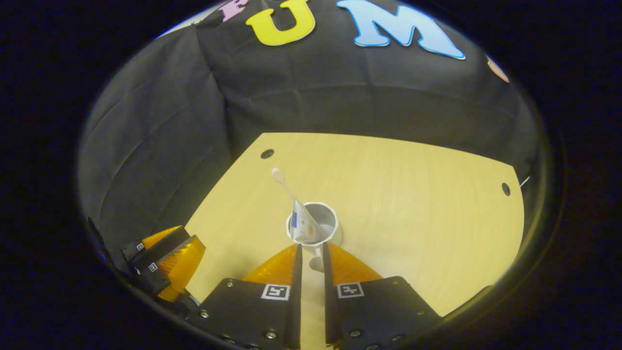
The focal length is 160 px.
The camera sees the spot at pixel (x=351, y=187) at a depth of 0.349 m.
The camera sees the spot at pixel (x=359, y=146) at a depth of 0.437 m.
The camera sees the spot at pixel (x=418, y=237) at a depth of 0.223 m.
